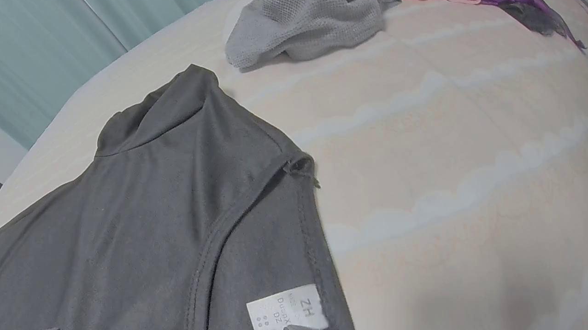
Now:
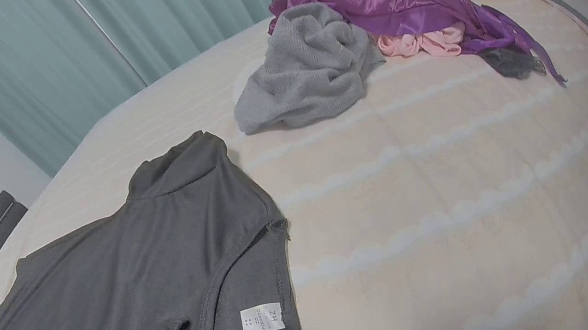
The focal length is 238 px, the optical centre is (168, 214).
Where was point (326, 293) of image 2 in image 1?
[386, 266]
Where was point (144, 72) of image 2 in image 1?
[125, 38]
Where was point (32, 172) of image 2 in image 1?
[12, 149]
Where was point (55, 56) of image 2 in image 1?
[31, 25]
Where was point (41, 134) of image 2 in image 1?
[19, 108]
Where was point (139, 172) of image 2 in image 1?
[110, 124]
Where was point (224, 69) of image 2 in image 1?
[212, 20]
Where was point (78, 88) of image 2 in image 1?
[55, 57]
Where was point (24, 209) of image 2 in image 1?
[0, 187]
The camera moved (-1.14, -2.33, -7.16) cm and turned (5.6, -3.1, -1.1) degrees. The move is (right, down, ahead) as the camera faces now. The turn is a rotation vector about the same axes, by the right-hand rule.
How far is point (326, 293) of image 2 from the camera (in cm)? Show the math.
In image 1: (386, 266)
Lens distortion: too large to triangulate
Depth by eye ≈ 14.5 cm
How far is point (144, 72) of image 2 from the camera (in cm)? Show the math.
In image 1: (125, 38)
Lens distortion: too large to triangulate
Depth by eye ≈ 144.7 cm
